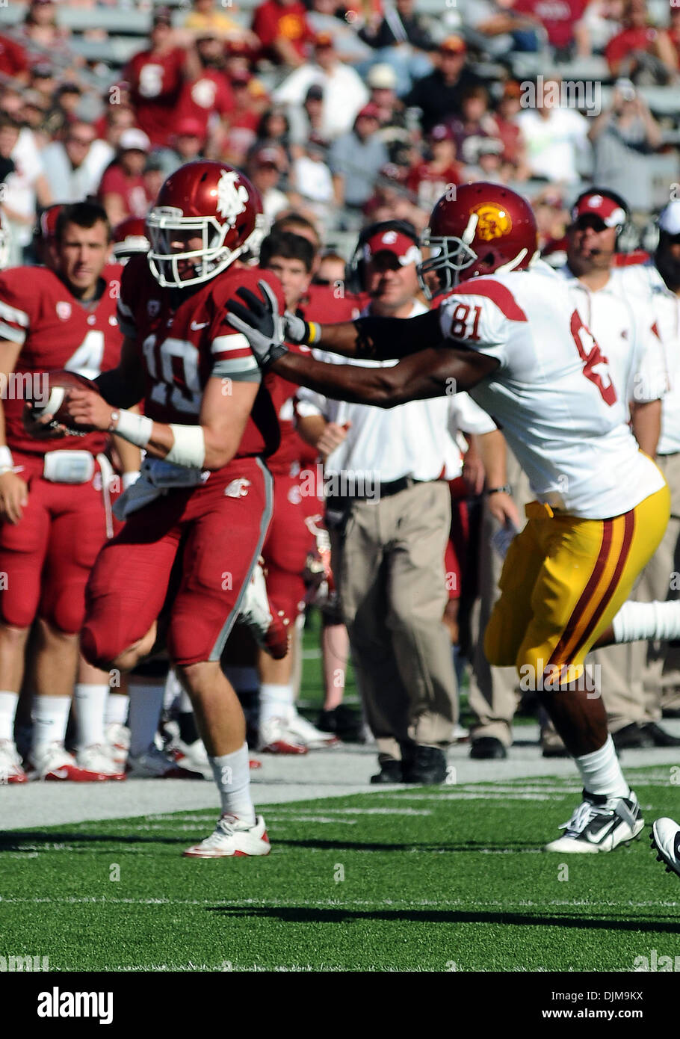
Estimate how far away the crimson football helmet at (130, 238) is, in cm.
828.9
